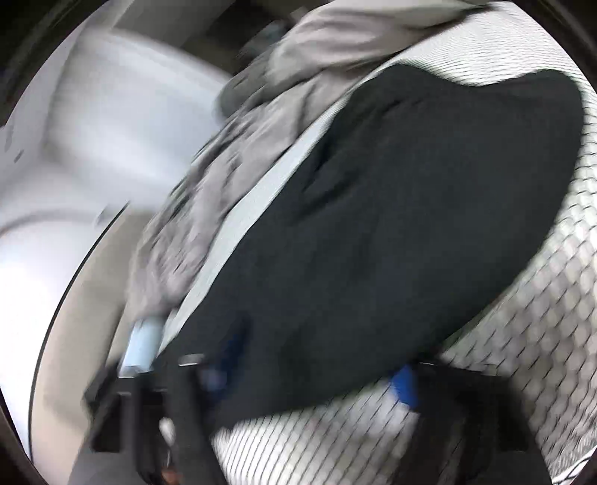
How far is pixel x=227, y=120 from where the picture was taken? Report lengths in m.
roughly 0.687 m
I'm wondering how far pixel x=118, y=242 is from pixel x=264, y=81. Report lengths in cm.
roughly 199.3 cm
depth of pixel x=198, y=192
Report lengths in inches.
roughly 30.1 in
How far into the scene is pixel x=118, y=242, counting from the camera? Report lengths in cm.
roughly 161.5 cm
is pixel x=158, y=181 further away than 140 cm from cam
yes
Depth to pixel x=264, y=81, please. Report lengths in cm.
roughly 51.7 cm
